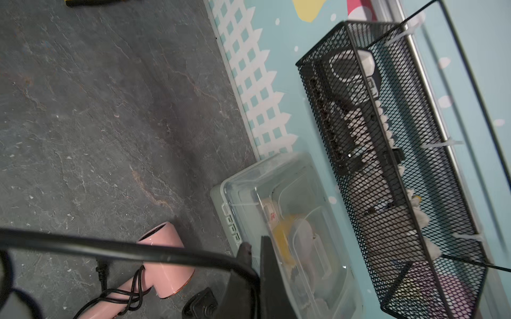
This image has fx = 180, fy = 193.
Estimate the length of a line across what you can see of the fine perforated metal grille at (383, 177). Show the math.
Real size ~ 18.1 cm
Edges: (341, 193), (447, 155)
Size in pixels = sqrt((447 - 341)**2 + (193 - 155)**2) = 113 px
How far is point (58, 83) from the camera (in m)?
0.35
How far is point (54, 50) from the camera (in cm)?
35.3
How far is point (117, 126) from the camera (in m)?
0.39
